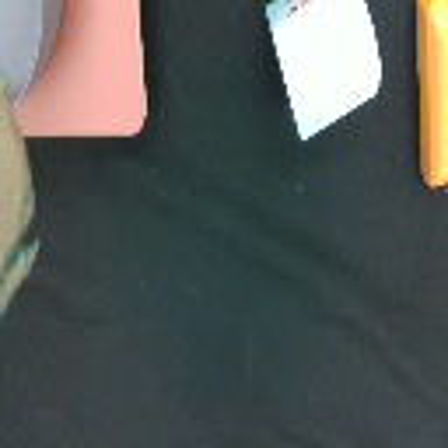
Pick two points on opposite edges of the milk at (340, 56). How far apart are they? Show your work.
Real size ~ 5.1 cm
Edges: (281, 72), (376, 48)
Apparent size = sqrt((376 - 281)**2 + (72 - 48)**2) = 98 px
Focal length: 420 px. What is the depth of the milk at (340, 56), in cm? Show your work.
Distance = focal length * real size / apparent size = 420 * 5.1 / 98 = 21.9 cm
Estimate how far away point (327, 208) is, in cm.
32.7
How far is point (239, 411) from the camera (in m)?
0.388
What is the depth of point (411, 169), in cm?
31.9
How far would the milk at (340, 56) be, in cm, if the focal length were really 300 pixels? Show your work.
Distance = focal length * real size / apparent size = 300 * 5.1 / 98 = 15.6 cm
